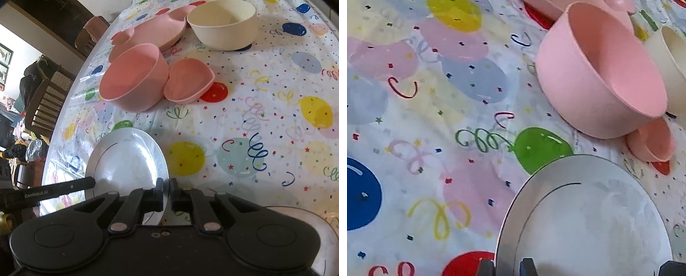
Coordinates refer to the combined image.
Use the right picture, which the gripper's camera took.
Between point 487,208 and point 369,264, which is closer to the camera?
point 369,264

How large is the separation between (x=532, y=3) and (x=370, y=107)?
0.628ft

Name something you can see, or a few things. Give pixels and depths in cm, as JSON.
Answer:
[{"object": "deep matte pink bowl", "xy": [597, 80], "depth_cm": 20.7}]

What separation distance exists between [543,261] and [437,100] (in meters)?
0.12

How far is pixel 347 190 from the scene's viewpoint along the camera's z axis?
0.475 feet

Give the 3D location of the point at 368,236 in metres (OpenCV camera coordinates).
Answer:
(-0.071, 0.045, 0.140)

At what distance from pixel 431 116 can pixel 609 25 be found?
0.596 ft

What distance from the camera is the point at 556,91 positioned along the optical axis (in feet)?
0.77

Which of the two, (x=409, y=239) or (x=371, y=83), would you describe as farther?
(x=371, y=83)

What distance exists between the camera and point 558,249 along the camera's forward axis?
17.8 centimetres

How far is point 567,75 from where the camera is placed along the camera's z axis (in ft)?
0.73

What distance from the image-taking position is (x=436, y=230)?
0.529 ft

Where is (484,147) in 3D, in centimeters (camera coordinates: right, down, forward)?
(-2.0, 0.6, 20.3)

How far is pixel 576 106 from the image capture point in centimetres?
23.1

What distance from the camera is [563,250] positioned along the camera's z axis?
0.587 ft

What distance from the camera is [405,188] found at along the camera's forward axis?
0.16 metres

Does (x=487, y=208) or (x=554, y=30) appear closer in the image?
(x=487, y=208)

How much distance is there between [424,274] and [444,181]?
0.05 metres
